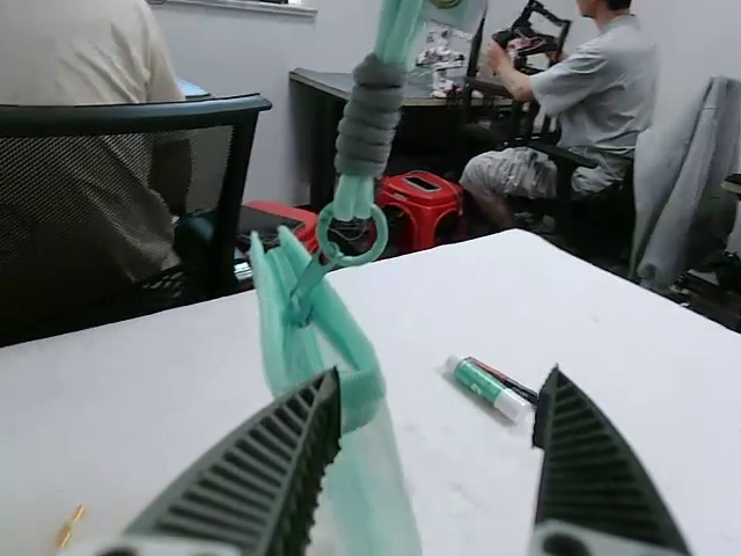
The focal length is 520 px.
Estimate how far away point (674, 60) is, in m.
2.190
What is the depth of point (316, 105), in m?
2.481
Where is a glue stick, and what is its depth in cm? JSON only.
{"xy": [467, 373], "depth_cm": 45.7}
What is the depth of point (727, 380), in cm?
50.1
